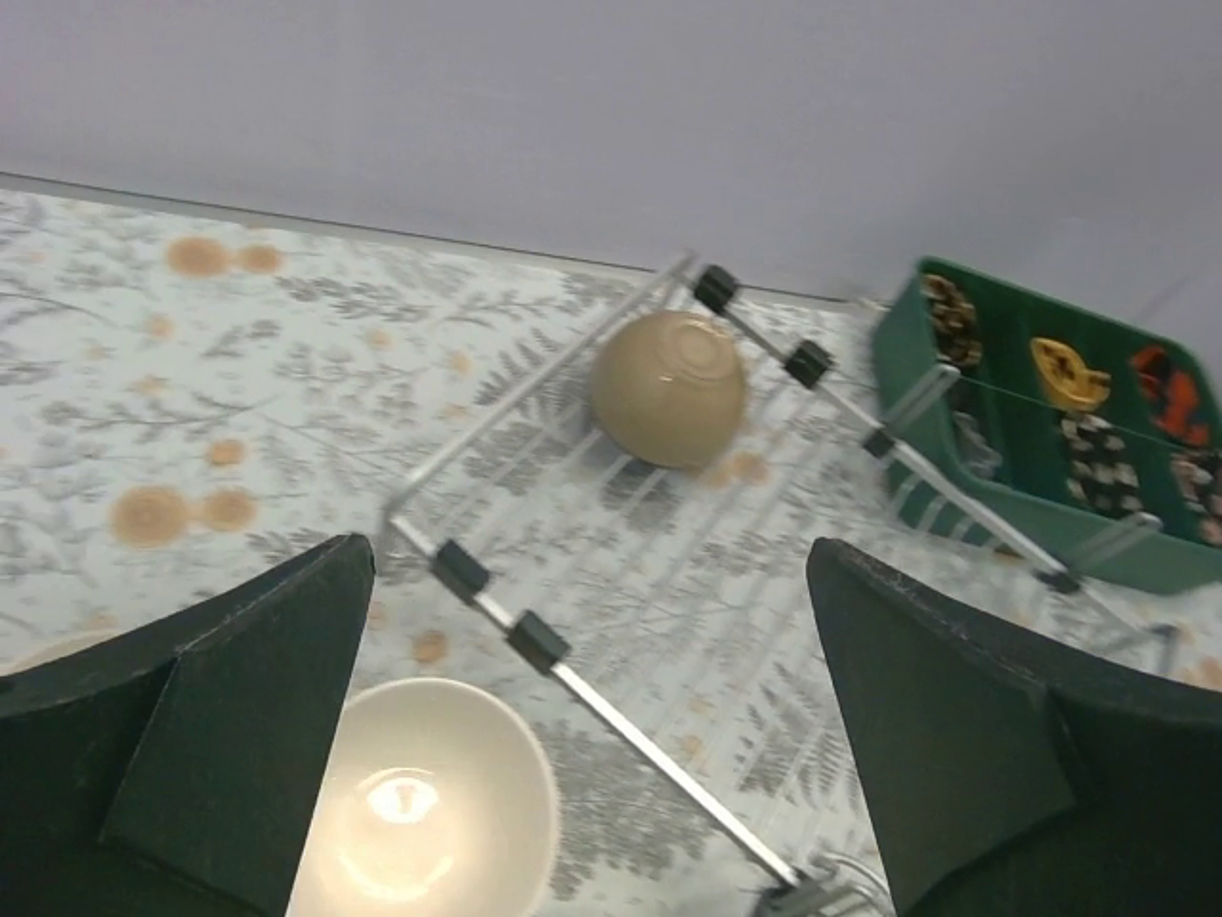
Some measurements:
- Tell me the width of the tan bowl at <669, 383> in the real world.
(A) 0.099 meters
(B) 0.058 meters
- A
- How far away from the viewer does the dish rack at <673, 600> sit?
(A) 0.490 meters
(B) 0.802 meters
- A
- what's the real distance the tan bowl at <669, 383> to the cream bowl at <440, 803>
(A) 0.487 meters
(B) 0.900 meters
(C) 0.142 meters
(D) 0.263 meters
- D
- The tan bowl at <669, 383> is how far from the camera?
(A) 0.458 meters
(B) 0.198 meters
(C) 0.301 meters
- A
